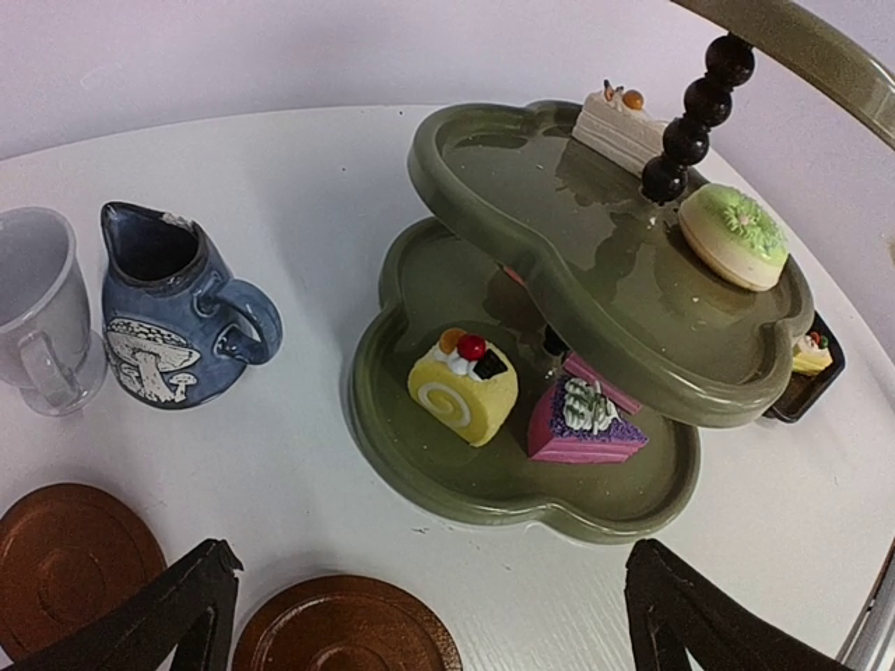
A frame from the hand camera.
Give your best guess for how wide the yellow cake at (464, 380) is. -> It measures about 5.5 cm.
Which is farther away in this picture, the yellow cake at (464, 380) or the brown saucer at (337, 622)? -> My answer is the yellow cake.
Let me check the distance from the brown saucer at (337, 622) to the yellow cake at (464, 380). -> I get 13.9 cm.
